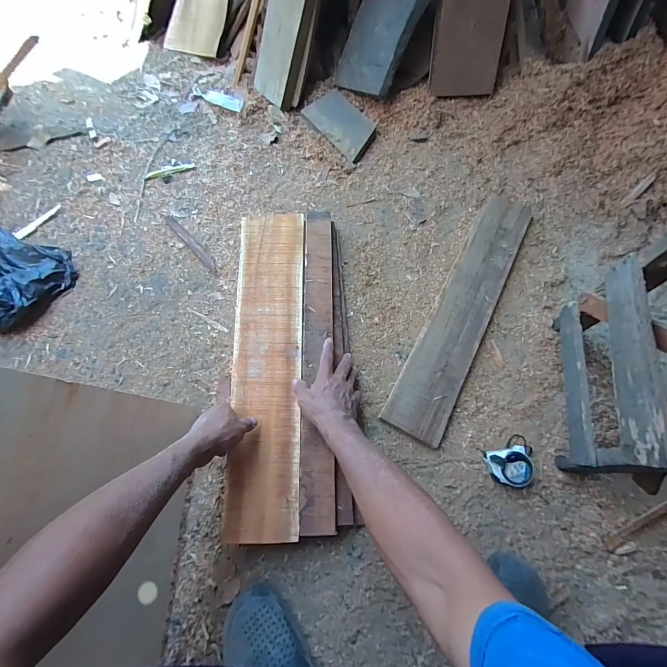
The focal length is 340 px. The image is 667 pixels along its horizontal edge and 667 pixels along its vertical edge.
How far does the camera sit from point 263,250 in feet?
2.383

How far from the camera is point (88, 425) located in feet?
1.442

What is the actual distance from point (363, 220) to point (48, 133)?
36.15 inches

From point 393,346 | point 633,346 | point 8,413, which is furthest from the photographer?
point 393,346

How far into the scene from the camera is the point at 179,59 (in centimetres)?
108.5

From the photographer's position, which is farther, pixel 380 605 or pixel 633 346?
pixel 380 605

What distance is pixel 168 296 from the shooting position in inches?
29.81

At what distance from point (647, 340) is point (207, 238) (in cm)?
83.9

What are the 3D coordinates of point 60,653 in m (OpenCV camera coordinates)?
(-0.320, 0.373, 0.423)

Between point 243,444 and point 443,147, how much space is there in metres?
0.913

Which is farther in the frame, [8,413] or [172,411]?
[172,411]

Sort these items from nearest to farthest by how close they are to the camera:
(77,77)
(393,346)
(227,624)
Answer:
(227,624)
(393,346)
(77,77)

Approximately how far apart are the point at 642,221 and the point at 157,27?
160.2 cm

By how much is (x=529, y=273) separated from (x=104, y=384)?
95.5 centimetres

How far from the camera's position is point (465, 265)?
754 millimetres

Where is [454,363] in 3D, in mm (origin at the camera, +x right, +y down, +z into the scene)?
(244, 58, 681)

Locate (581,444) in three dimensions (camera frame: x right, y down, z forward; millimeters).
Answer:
(401, 178, 552)

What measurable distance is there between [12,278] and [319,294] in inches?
25.17

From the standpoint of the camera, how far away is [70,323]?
0.738m

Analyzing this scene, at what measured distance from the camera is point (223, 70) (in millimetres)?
1044

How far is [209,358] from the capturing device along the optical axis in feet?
2.318

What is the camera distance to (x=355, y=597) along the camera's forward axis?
22.13 inches
